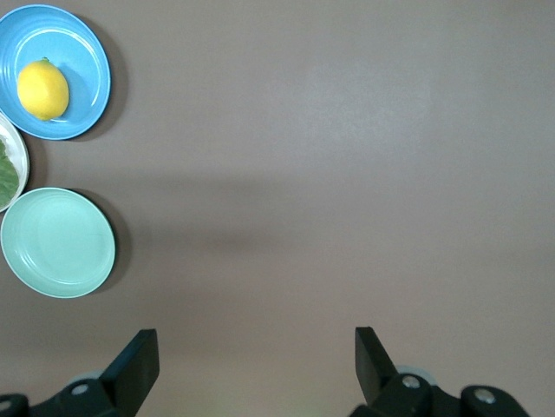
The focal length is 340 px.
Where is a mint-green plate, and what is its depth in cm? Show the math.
Pixel: (56, 236)
Edge pixels: (57, 188), (57, 297)
Size in pixels = 297 - 188 = 109 px
Physical size ~ 19.6 cm
Distance = focal length * physical size / size in pixels = 340 * 19.6 / 109 = 61.1 cm
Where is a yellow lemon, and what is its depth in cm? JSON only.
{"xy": [43, 90], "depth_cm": 49.1}
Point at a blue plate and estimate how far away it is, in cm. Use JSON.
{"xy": [35, 30], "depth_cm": 52.2}
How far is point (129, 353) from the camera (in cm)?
12.5
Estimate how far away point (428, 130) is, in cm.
54.0
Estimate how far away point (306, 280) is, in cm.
59.7
